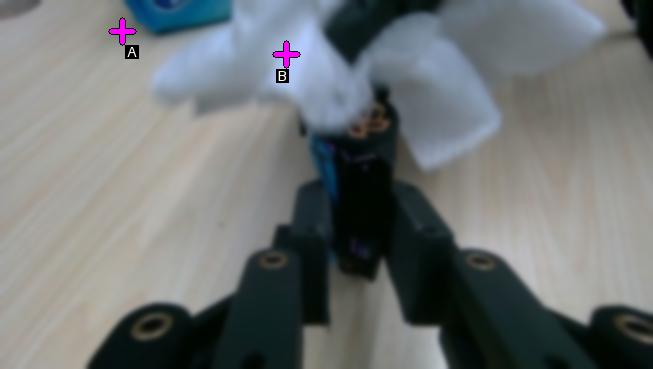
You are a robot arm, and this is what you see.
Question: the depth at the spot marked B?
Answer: 85mm

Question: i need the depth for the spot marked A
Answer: 269mm

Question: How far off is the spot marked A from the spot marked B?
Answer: 257mm

